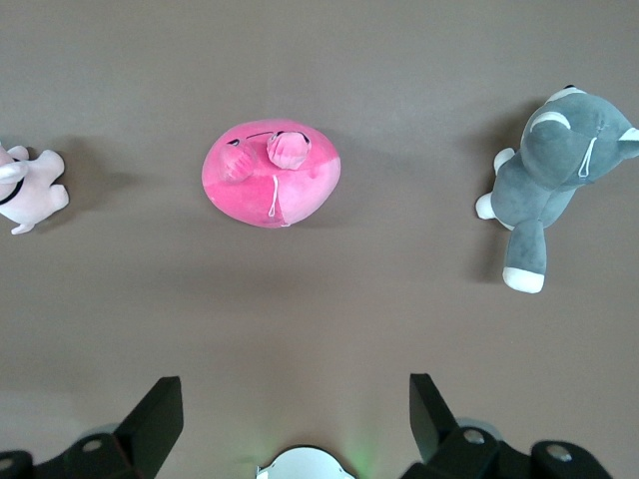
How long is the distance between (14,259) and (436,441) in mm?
792

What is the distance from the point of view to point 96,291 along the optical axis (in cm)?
67.1

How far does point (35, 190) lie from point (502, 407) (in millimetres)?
847

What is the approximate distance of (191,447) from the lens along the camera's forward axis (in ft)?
2.387

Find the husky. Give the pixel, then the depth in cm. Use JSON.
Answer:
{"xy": [549, 180], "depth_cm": 48.4}

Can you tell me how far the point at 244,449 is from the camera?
2.374 feet

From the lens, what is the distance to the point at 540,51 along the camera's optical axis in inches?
21.95

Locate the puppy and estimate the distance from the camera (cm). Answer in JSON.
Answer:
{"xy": [26, 190], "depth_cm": 56.3}

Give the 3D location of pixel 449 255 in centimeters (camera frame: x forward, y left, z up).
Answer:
(62.8, -20.8, -2.4)

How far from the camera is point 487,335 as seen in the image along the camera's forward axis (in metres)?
0.654

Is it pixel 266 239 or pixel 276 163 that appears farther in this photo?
pixel 266 239

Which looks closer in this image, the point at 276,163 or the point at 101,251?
the point at 276,163

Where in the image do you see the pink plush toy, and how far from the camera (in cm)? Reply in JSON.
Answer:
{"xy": [272, 171], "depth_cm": 46.2}

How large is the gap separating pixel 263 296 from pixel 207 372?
0.181 meters

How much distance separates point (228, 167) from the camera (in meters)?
0.419

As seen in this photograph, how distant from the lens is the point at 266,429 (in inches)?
28.06

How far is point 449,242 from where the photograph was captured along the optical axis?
62.3 centimetres

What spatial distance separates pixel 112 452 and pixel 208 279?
57.3 centimetres

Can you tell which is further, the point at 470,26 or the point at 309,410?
the point at 309,410

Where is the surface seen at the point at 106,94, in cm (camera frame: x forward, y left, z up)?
(60.0, 33.8, 23.0)
